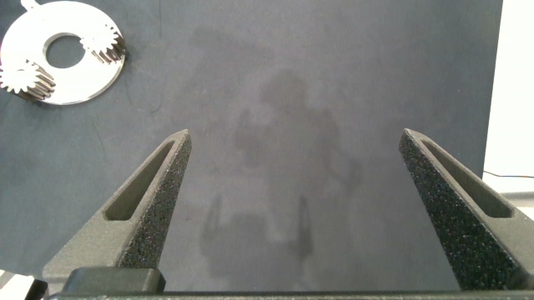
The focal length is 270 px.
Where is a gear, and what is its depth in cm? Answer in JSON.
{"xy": [27, 80], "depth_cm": 30.6}
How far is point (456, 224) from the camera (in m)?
0.086
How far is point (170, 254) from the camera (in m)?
0.310
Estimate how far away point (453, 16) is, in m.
0.420
